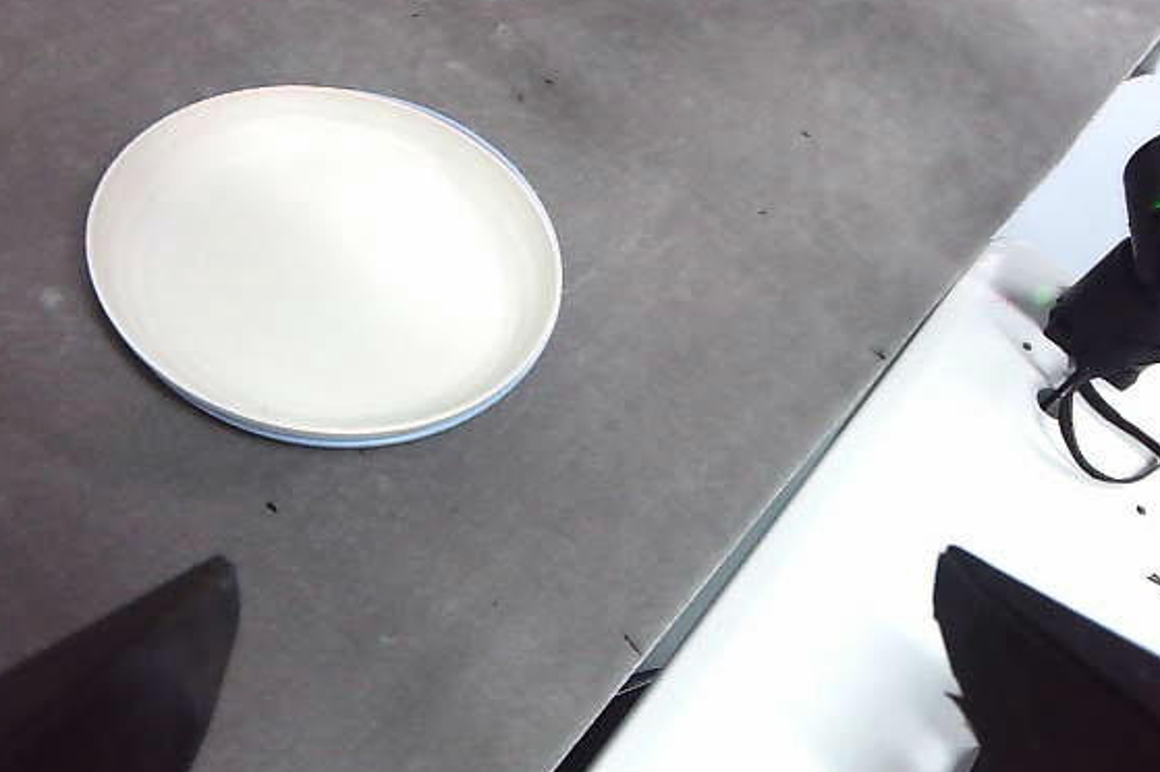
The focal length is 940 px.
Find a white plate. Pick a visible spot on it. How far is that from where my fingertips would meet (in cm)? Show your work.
Where the fingertips would meet: at (598, 577), depth ~ 12.3 cm
White plate: at (318, 258), depth ~ 44.8 cm
Forward = object depth - fingertip depth = 44.8 - 12.3 = 32.5 cm
Right of the fingertips ~ -13.0 cm
Down from the fingertips ~ -7.4 cm
Distance = sqrt(forward**2 + right**2 + down**2) = sqrt(32.5**2 + (-13.0)**2 + (-7.4)**2) = 35.8 cm
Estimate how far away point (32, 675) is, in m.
0.091
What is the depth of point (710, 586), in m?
0.417
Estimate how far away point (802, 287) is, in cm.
52.3
